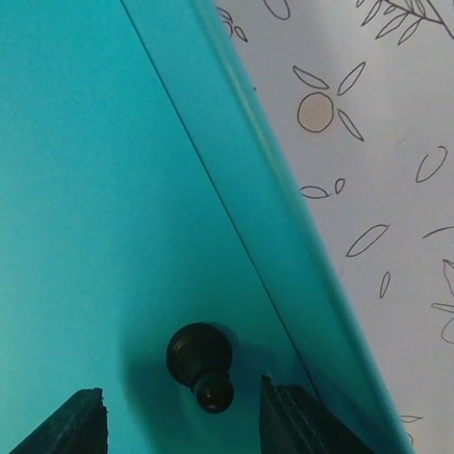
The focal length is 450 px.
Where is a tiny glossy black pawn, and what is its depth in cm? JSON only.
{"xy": [199, 348], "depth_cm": 10.6}
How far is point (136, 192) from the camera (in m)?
0.100
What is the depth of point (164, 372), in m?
0.110
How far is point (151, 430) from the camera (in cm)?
11.3
